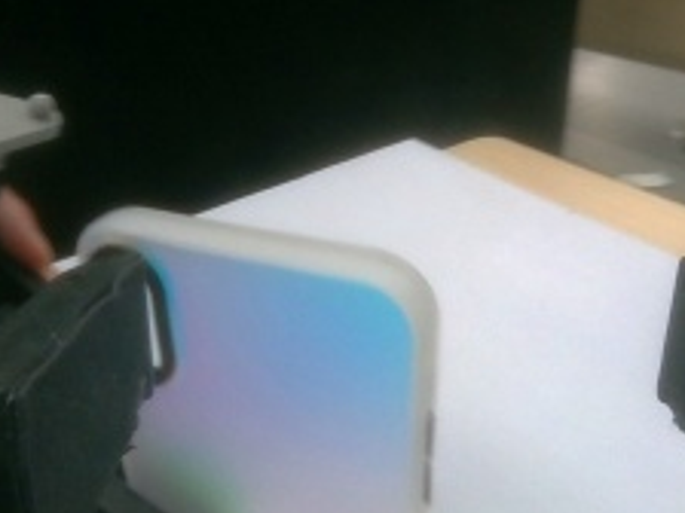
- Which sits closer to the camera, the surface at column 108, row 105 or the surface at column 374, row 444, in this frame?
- the surface at column 374, row 444
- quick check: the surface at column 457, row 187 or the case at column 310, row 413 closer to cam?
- the case at column 310, row 413
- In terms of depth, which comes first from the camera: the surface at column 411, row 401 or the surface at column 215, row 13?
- the surface at column 411, row 401
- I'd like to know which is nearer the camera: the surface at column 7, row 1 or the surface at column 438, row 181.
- the surface at column 438, row 181
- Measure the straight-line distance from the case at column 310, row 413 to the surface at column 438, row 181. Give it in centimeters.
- 43.5 centimeters
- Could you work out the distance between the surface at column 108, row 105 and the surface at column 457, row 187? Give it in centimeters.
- 55.7 centimeters
